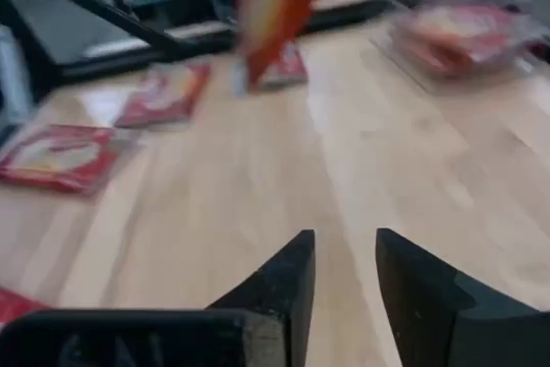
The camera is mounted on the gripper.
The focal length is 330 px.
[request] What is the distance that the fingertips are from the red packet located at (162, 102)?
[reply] Around 41.2 cm to the red packet located at (162, 102).
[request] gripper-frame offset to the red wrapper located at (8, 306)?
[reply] 23.7 cm left, 11.4 cm down and 10.0 cm forward, relative to the hand.
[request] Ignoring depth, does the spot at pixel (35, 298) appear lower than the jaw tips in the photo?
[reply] Yes.
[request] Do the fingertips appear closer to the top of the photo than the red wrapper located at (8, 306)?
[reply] Yes.
